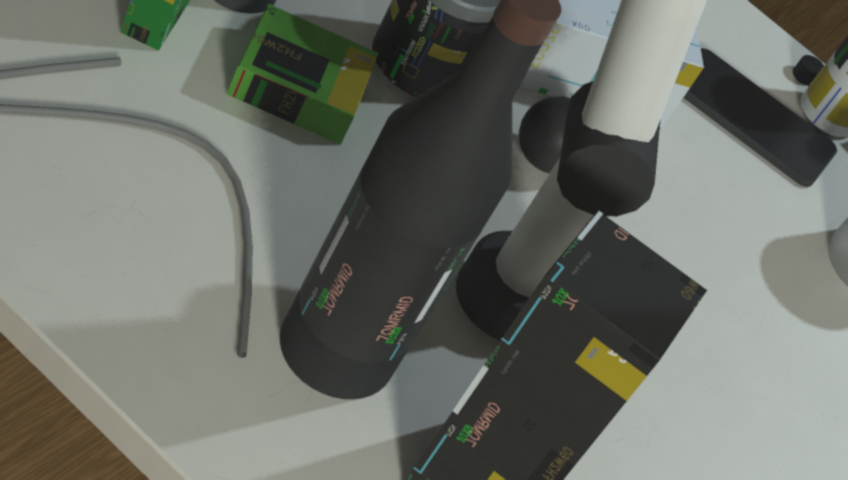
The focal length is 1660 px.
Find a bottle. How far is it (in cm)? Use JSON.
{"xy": [413, 214], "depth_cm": 89.0}
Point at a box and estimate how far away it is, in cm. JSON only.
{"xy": [303, 74], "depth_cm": 113.9}
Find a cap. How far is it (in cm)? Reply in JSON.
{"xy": [807, 69], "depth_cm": 139.7}
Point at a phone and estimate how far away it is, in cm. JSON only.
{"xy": [760, 121], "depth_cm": 133.6}
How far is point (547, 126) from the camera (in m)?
1.173
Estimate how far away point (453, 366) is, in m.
1.060
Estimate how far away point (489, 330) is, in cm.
108.1
